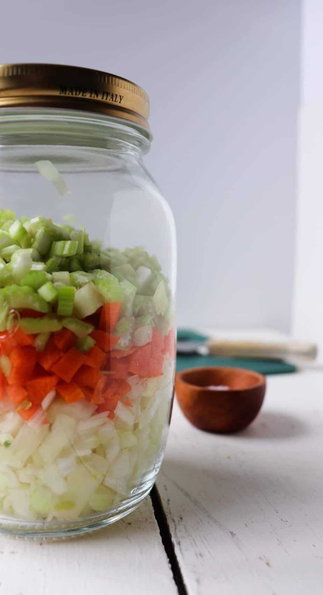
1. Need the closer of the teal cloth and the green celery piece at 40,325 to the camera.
green celery piece
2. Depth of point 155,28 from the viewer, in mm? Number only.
908
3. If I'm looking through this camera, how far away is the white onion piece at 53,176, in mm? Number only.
380
